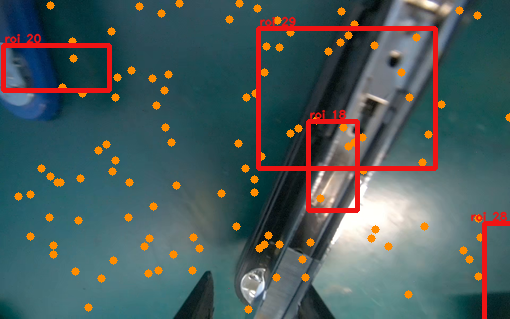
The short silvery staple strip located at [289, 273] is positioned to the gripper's right.
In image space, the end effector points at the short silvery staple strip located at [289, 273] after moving up.
